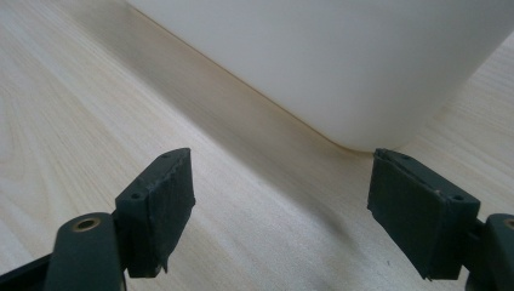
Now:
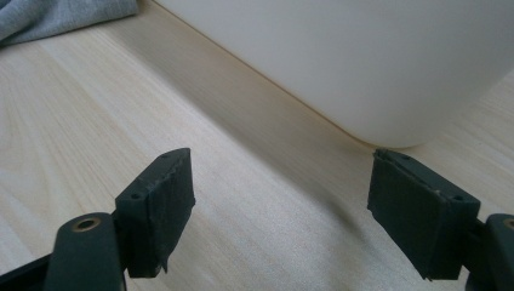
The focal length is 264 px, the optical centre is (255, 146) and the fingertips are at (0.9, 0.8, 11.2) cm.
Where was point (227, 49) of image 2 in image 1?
[215, 61]
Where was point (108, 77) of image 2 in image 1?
[104, 90]
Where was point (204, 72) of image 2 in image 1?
[194, 84]
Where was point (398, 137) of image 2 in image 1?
[379, 139]
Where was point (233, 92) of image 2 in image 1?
[221, 103]
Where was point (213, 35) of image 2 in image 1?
[202, 49]
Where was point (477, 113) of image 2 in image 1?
[450, 117]
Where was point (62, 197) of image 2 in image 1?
[61, 204]
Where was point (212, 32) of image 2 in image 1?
[201, 46]
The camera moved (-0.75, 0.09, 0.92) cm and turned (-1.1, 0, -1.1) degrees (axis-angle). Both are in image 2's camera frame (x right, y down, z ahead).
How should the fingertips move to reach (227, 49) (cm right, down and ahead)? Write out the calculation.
In image 1: (215, 61)
Lens distortion: small, but the point shifts too little to triangulate reliably
Estimated depth ≈ 16.4 cm
Right of the camera = (x - centre x) × depth / focal length = (227 - 255) × 16.4 / 264 = -1.7 cm
Down from the camera = (y - centre y) × depth / focal length = (49 - 146) × 16.4 / 264 = -6.0 cm
From the fingertips = (right, down, depth) - fingertips = (-1.7, -6.0, 16.4) - (0.9, 0.8, 11.2) = (-2.6, -6.8, 5.2) cm
Between the fingers? no
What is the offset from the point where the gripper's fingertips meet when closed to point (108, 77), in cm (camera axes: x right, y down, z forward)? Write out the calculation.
In image 1: (104, 90)
Lens distortion: small
Without the rotation = (104, 90) rotated by (1.1, 0, 1.1) degrees = (104, 82)
Parallax in y = 82 - 77 = 5 px, too small to triangulate
Estimated depth ≈ 16.0 cm
Right of the camera = (x - centre x) × depth / focal length = (108 - 255) × 16.0 / 264 = -8.9 cm
Down from the camera = (y - centre y) × depth / focal length = (77 - 146) × 16.0 / 264 = -4.2 cm
From the fingertips = (right, down, depth) - fingertips = (-8.9, -4.2, 16.0) - (0.9, 0.8, 11.2) = (-9.8, -5.0, 4.8) cm
Between the fingers? no
